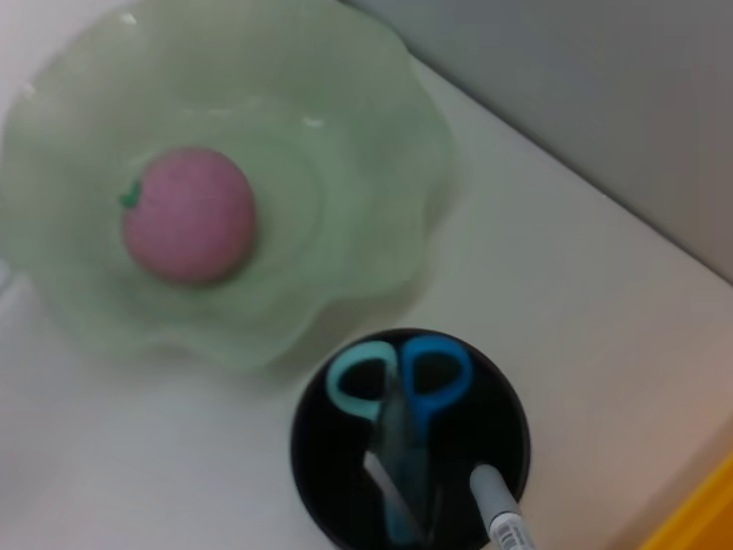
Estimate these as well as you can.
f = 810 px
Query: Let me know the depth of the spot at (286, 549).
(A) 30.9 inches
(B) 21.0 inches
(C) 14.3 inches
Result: (C) 14.3 inches
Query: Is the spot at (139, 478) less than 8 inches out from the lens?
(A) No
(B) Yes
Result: (A) No
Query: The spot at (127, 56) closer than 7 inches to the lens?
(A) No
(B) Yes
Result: (A) No
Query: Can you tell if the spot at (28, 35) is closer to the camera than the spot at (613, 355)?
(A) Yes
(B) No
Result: (B) No
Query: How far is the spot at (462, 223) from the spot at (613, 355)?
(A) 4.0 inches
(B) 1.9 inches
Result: (A) 4.0 inches
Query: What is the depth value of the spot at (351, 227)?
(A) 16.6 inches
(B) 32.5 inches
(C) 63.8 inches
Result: (A) 16.6 inches
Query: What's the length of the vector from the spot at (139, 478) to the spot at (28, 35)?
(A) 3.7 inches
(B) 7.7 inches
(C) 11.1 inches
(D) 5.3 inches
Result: (C) 11.1 inches
